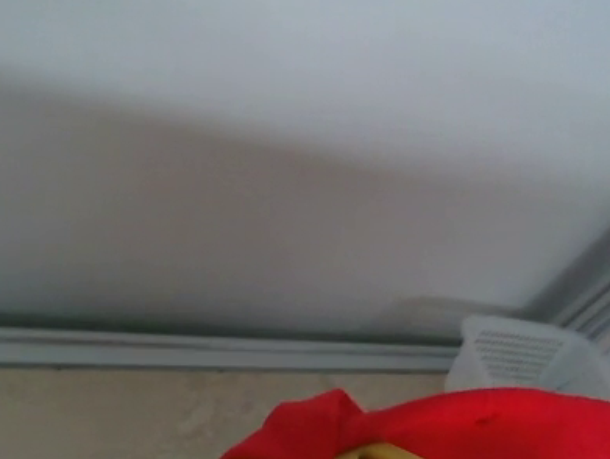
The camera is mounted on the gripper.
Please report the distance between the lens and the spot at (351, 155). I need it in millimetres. About 626 mm from the camera.
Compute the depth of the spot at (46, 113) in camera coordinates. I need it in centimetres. Depth: 50.6 cm.
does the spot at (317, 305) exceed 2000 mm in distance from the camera No.
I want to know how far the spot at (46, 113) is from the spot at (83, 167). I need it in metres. Close to 0.065 m.
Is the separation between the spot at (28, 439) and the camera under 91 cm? Yes.
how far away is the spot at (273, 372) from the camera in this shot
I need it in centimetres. The spot at (273, 372) sits about 71.8 cm away.
